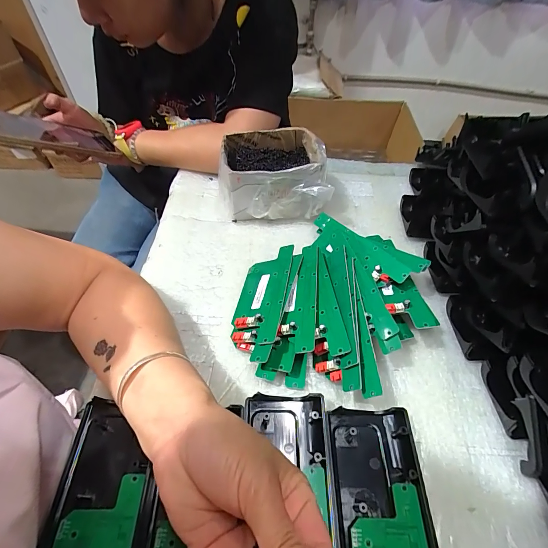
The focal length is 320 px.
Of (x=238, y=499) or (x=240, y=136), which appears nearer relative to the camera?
(x=238, y=499)

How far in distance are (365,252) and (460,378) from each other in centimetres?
15.5

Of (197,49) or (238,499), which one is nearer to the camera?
(238,499)

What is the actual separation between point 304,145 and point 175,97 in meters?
0.29

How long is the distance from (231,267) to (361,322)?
16.6 centimetres

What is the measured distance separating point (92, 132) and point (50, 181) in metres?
1.47

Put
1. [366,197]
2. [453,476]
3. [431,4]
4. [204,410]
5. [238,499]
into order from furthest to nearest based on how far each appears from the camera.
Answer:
[431,4], [366,197], [453,476], [204,410], [238,499]

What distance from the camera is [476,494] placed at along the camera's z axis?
0.840 feet

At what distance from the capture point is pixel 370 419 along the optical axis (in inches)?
11.12

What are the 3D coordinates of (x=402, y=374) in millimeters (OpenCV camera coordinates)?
(126, 98, 314)

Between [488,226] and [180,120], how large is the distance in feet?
1.78

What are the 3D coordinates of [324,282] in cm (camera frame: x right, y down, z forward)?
(5.3, 0.9, 33.6)

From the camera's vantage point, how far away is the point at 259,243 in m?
0.41

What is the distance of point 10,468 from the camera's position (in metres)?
0.17

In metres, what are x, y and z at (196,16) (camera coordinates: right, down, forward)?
(-0.107, -0.358, 0.445)

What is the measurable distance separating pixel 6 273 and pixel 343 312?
0.878 ft

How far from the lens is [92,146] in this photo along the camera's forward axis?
485 millimetres

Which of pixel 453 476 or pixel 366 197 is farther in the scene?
pixel 366 197

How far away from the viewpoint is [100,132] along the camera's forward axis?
1.716 feet

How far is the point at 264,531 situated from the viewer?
5.86 inches

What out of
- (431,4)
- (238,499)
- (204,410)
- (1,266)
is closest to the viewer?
(238,499)

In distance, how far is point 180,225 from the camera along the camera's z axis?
16.73 inches

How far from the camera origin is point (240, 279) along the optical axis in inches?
14.80
